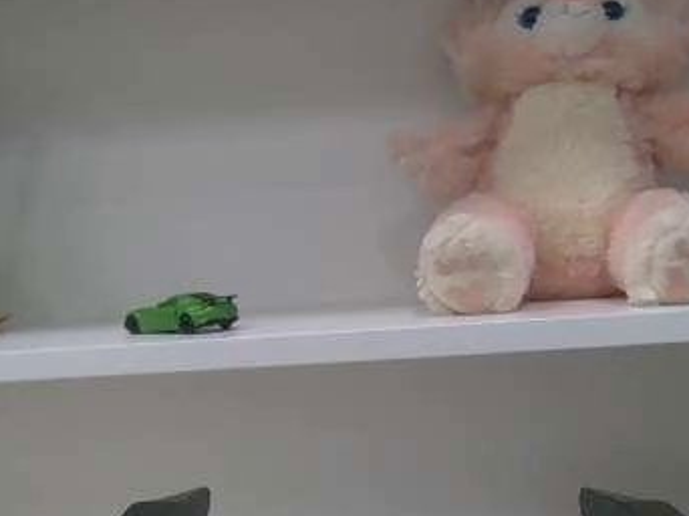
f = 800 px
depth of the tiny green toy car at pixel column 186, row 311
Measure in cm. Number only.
49.4

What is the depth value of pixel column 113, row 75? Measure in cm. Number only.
70.6

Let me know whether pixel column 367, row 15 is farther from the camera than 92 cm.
Nope.

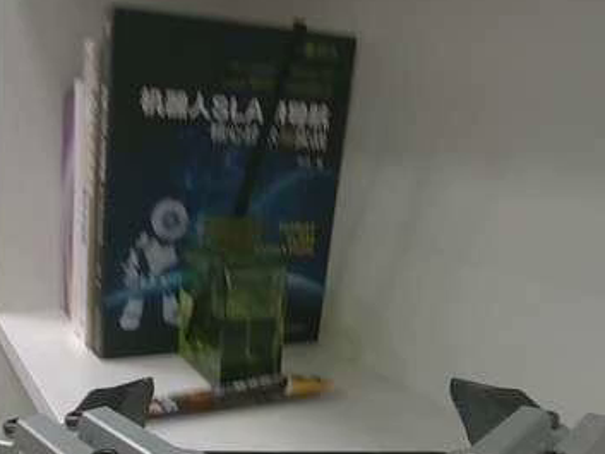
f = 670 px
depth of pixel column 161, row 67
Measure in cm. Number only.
51.3

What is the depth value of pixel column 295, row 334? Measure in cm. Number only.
60.8

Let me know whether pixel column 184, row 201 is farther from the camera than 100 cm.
Nope.

